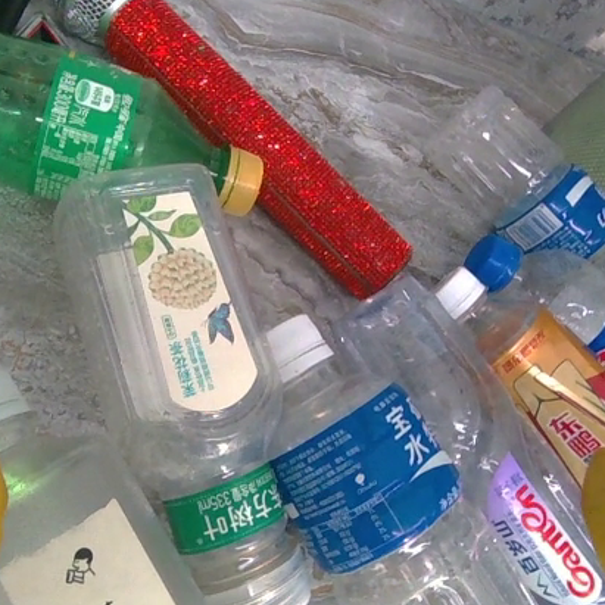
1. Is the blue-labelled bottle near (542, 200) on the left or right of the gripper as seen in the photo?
right
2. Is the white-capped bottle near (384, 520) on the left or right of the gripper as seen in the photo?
right
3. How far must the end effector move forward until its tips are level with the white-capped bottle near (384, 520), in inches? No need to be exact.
~3 in
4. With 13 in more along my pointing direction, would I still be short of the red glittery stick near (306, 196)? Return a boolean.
false
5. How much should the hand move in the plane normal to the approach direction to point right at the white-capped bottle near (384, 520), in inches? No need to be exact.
1 in to the right and 4 in down
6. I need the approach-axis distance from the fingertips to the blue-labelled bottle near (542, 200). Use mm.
~260 mm
